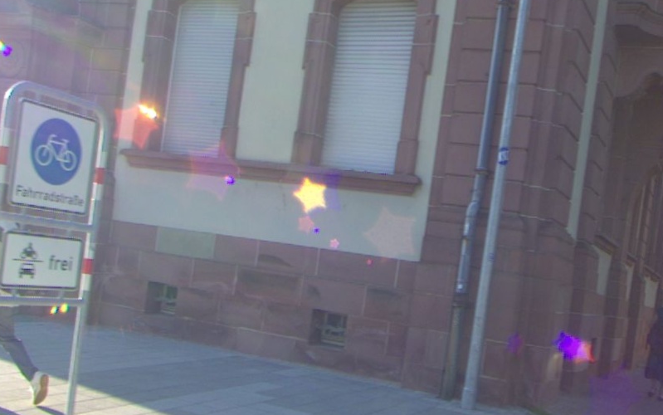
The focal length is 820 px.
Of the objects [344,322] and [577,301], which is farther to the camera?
[577,301]

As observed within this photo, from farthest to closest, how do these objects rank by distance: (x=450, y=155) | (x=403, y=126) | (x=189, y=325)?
(x=189, y=325) > (x=403, y=126) > (x=450, y=155)

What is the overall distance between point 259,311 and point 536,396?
3.75m

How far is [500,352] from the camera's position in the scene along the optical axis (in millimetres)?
8971

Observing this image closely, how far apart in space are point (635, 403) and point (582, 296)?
1.87m

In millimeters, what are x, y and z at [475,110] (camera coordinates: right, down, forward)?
(1700, -1084, 9626)

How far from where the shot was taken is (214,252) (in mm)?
11184

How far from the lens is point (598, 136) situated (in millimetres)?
11778

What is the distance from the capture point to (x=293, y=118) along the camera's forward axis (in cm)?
1090

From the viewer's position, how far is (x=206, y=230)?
11.3 metres

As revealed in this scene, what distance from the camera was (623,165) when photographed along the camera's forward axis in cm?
1481

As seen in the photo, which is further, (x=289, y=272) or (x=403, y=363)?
(x=289, y=272)

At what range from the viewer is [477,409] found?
863 centimetres

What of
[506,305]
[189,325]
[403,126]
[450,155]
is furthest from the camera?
[189,325]

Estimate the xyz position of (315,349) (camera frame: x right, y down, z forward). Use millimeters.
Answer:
(-192, 1734, 10285)

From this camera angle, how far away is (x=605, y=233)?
14.7 metres

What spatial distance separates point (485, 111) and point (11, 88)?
673cm

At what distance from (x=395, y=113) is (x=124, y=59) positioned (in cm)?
418

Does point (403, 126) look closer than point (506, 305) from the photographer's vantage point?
No

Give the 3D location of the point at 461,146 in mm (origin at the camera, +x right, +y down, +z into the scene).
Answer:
(1540, -690, 9638)

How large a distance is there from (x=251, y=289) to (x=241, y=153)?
1.76 meters

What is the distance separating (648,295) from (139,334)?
1533 cm

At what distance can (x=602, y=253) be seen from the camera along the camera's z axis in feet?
45.0
